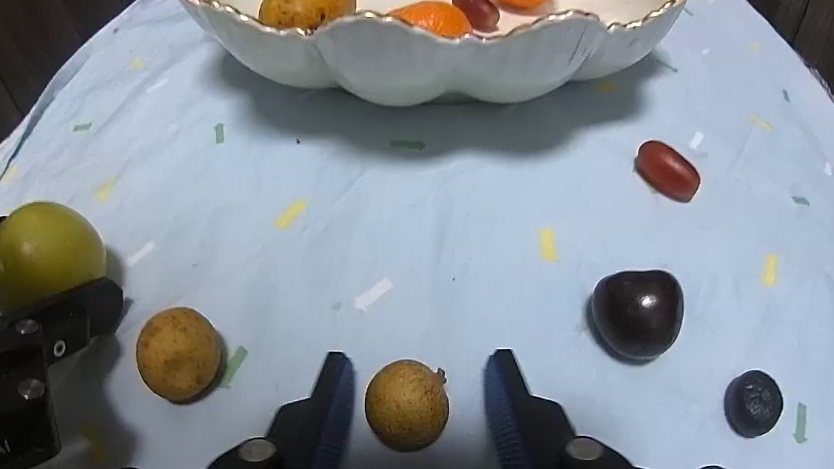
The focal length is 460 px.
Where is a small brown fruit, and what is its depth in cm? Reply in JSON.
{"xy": [406, 405], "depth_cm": 10.6}
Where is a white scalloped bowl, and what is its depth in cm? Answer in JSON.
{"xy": [412, 68], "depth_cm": 14.2}
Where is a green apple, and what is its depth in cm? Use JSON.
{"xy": [47, 257], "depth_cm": 10.9}
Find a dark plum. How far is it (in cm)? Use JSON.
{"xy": [636, 314], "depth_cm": 11.9}
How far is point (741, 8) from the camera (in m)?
0.285
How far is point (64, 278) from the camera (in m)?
0.113
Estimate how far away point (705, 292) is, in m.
0.140
